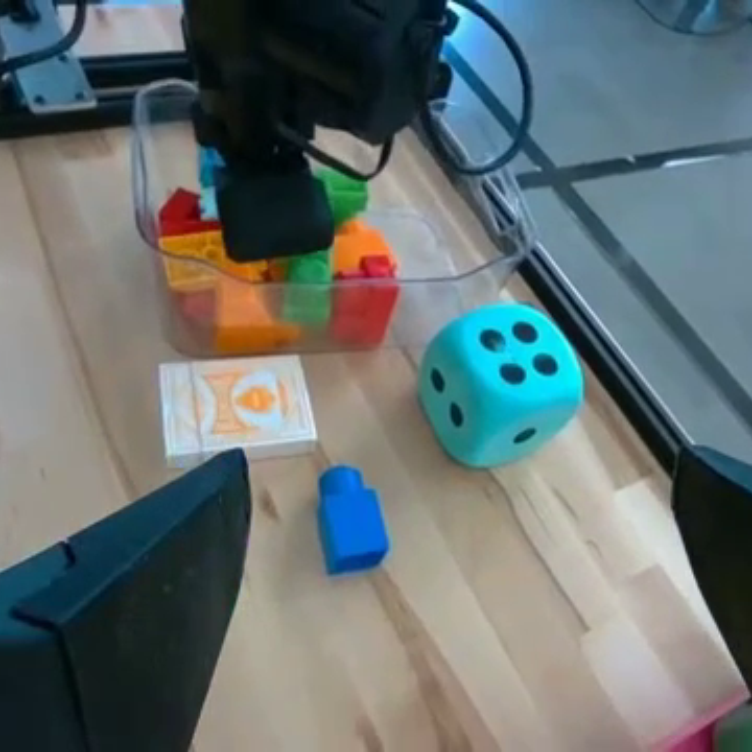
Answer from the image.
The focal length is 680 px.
<question>If the wrist camera were aimed at the light-blue block at <498, 377>, which way should it pan to aim at the blue block at <356, 542>, right or left?</question>
<answer>Left</answer>
<question>Pick the item nearer the photo's right edge: the blue block at <356, 542> or the light-blue block at <498, 377>?</question>
<answer>The light-blue block</answer>
<question>If a waterline drawn on the image rose steadily from its bottom edge, which of the light-blue block at <498, 377> or the blue block at <356, 542> would it reach first?</question>
<answer>The blue block</answer>
